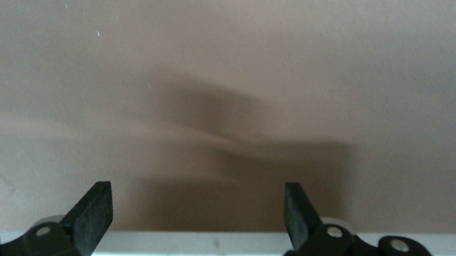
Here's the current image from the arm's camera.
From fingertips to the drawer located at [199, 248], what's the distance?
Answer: 1.1 in.
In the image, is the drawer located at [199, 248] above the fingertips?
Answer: No.
